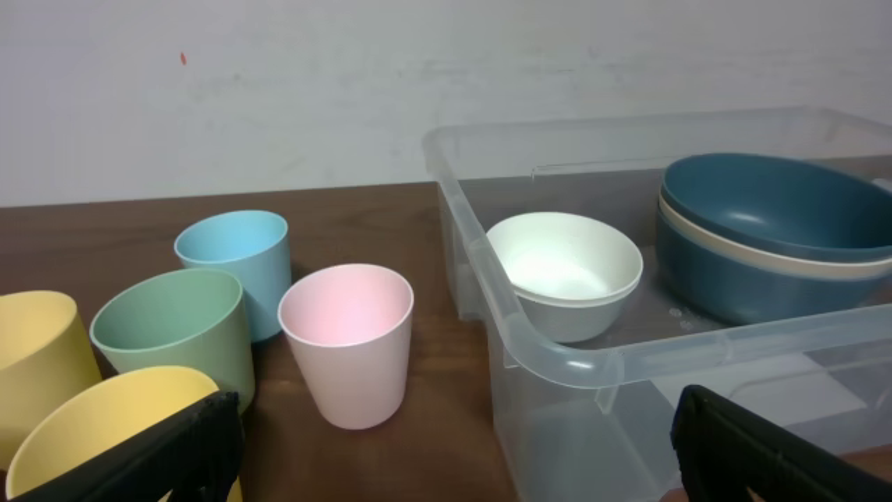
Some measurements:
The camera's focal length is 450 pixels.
Input: Is the yellow cup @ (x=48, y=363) or the dark blue bowl @ (x=788, y=207) located farther from the gripper's fingertips?
Output: the dark blue bowl
Input: To the gripper's fingertips, which is closer: the container @ (x=587, y=395) or the white bowl @ (x=572, y=260)?
Output: the container
